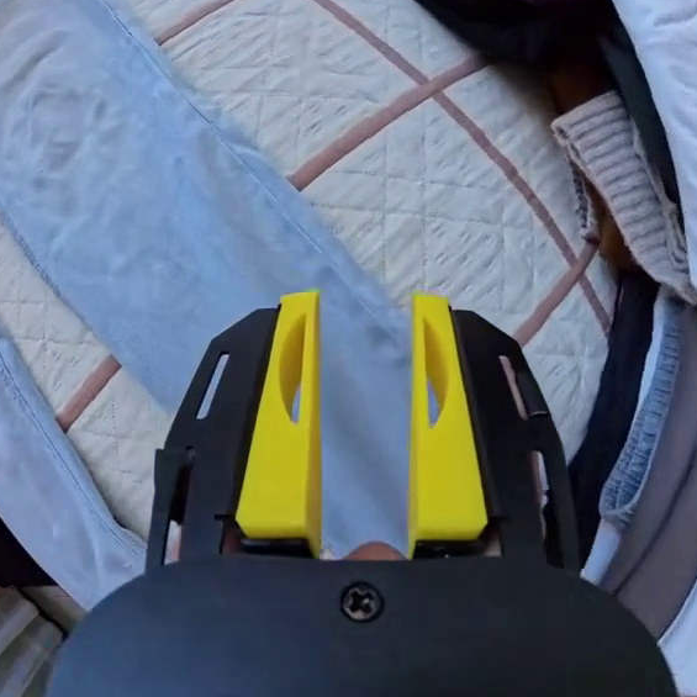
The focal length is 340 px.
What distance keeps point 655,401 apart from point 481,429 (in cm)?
18.0

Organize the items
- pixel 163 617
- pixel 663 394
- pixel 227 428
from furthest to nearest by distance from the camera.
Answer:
pixel 663 394 → pixel 227 428 → pixel 163 617

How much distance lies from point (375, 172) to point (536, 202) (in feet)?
0.386

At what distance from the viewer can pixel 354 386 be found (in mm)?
199

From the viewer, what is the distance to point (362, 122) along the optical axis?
0.634 feet

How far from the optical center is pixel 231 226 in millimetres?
186

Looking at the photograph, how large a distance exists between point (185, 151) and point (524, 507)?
238 millimetres

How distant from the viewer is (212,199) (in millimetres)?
184

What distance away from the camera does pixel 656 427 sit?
151 millimetres

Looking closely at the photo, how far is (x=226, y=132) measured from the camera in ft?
0.599

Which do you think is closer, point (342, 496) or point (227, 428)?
point (227, 428)

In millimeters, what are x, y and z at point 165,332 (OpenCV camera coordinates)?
(-105, -9, 182)

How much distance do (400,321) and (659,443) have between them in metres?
0.169

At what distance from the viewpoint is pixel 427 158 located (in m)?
0.199

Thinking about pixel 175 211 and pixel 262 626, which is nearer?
pixel 262 626

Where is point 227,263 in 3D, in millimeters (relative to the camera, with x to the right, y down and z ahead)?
(-69, -48, 187)

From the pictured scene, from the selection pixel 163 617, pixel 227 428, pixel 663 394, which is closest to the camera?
pixel 163 617

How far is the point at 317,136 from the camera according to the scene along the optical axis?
19.0 cm

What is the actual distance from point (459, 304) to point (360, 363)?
0.072 m

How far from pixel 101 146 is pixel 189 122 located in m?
0.064

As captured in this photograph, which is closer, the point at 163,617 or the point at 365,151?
the point at 163,617

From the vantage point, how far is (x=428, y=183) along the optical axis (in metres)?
0.200

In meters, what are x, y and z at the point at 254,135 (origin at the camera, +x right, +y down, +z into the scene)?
(-0.059, -0.131, 0.185)
